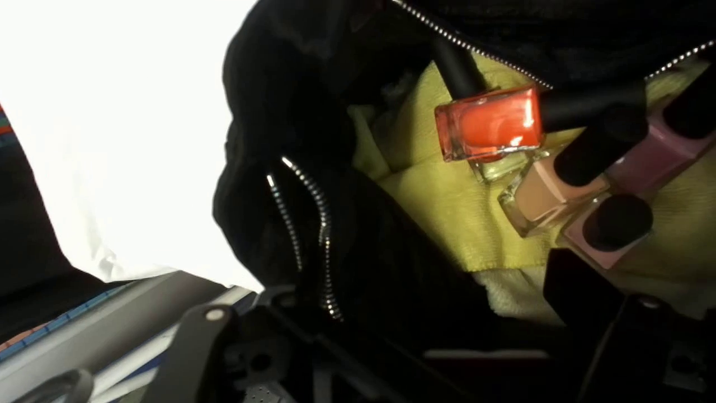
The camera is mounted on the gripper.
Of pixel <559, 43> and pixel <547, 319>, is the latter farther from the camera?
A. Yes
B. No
A. Yes
